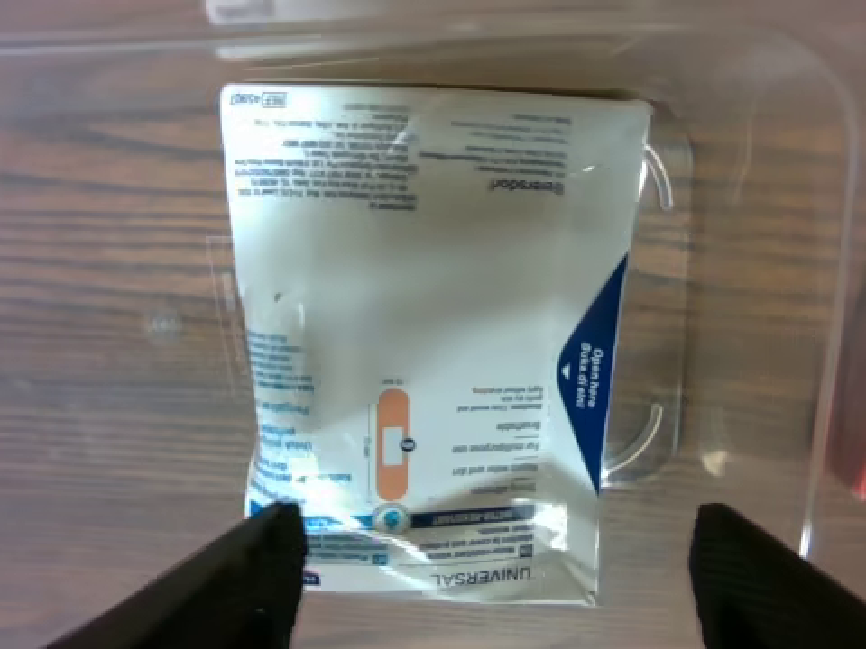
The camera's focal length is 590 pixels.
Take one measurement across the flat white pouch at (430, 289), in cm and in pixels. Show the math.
Actual size ≈ 10.8 cm
Opposite edges: (418, 592), (439, 90)
Size in the image = √((439 - 418)² + (592 - 90)²) = 502 px
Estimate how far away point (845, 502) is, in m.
0.176
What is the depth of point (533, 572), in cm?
13.5
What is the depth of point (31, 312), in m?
0.175
